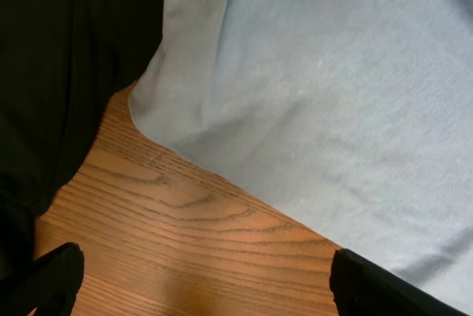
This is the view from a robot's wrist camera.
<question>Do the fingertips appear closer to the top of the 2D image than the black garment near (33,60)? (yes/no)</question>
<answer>No.</answer>
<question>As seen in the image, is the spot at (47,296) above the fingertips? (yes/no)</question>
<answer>No.</answer>
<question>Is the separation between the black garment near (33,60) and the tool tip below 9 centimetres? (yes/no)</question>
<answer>No.</answer>
